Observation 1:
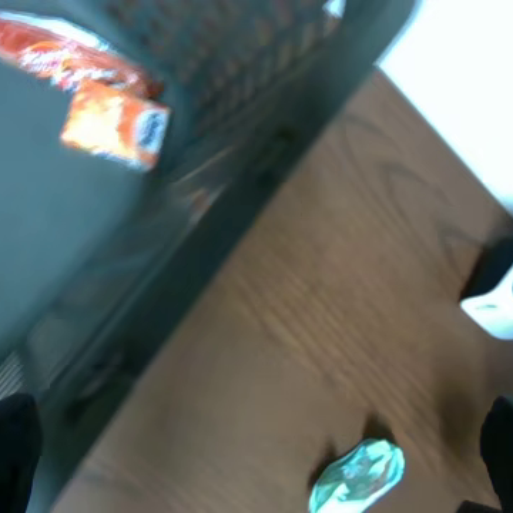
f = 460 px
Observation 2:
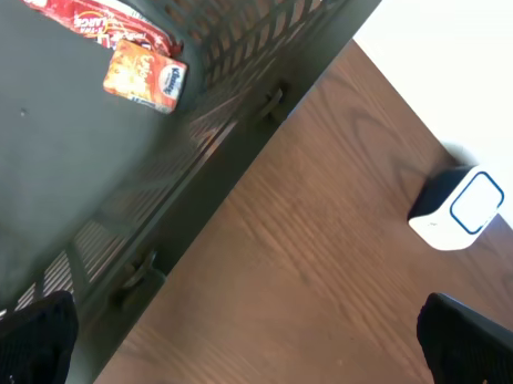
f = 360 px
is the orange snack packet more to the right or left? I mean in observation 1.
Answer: left
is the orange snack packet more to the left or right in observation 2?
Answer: left
